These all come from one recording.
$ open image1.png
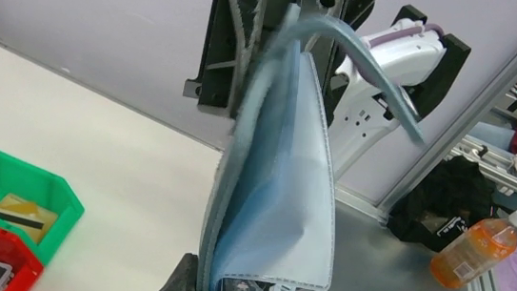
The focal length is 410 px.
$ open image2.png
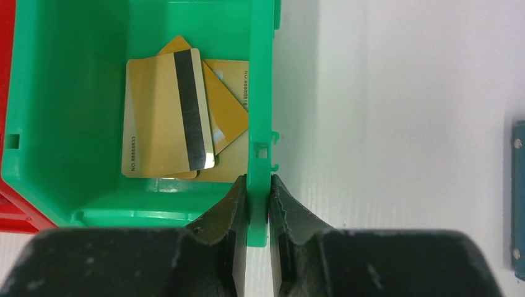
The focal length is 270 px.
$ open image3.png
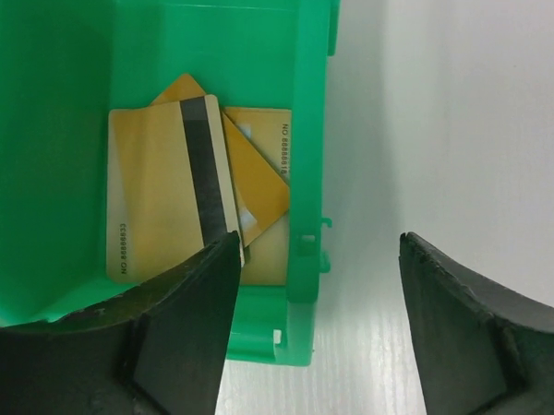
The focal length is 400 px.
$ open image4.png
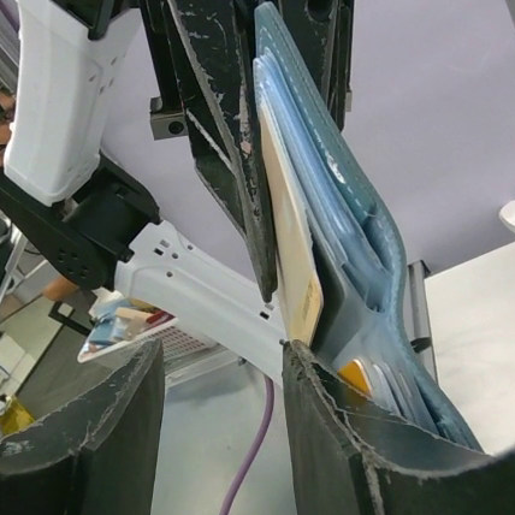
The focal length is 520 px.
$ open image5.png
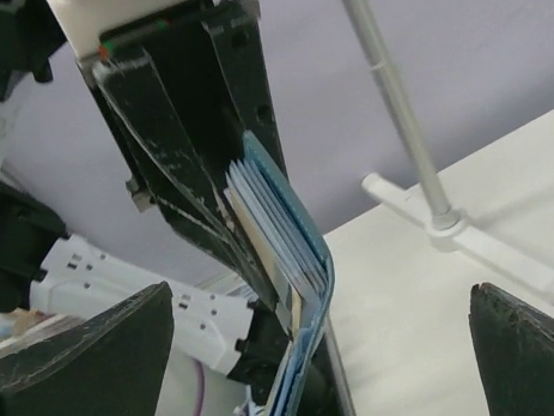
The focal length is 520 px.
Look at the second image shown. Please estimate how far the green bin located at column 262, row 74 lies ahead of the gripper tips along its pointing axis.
2.1 centimetres
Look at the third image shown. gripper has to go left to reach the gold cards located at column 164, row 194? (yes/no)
yes
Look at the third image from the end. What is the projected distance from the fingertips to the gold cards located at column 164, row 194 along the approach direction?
4.5 centimetres
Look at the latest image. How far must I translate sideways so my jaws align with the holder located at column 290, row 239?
left by 1.1 centimetres
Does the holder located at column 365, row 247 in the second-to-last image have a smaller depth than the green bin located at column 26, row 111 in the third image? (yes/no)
yes
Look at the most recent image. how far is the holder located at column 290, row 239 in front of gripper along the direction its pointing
3.6 centimetres
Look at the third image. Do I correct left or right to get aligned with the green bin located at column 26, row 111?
left
